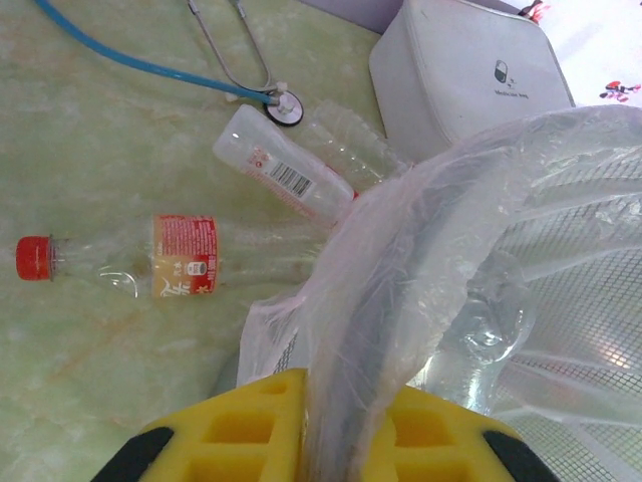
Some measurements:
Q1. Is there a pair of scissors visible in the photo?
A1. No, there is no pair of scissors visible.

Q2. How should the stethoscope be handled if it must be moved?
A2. Gently, without pulling the tubing

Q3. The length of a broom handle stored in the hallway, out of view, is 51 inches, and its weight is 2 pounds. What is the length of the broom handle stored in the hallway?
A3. The broom handle is 51 inches long.

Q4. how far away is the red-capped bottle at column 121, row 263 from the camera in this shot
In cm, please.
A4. 31.3cm

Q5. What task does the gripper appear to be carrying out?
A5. Handling a lined waste bin

